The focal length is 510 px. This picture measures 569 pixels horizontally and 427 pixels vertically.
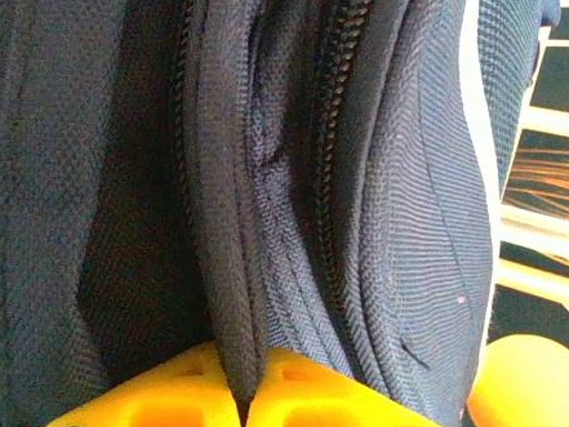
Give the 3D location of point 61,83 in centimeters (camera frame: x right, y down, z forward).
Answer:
(-3.2, -1.8, 6.9)

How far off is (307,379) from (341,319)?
0.016 meters

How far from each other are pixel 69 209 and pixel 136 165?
1.2 cm

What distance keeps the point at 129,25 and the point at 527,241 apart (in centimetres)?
91.3

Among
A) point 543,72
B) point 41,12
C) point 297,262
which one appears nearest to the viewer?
point 41,12

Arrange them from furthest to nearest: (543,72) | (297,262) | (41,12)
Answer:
(543,72)
(297,262)
(41,12)

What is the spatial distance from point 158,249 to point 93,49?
1.28 inches

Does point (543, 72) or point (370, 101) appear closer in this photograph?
point (370, 101)

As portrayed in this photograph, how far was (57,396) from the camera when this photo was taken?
81mm

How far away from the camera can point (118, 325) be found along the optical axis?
83 mm

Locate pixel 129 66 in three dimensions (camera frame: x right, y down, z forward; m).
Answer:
(-0.023, -0.022, 0.072)

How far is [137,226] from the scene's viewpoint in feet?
0.260

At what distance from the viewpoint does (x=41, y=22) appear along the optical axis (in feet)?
0.220

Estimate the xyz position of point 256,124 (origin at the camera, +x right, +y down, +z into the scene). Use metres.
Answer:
(-0.004, -0.013, 0.076)

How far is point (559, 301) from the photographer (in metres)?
0.835

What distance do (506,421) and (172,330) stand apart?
809mm

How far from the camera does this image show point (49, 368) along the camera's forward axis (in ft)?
0.259

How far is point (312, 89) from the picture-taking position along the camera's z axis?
0.259ft

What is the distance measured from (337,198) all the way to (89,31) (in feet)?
0.147

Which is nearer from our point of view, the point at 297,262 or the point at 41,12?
the point at 41,12

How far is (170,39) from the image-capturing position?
0.071 meters

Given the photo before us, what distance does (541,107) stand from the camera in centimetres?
65.8
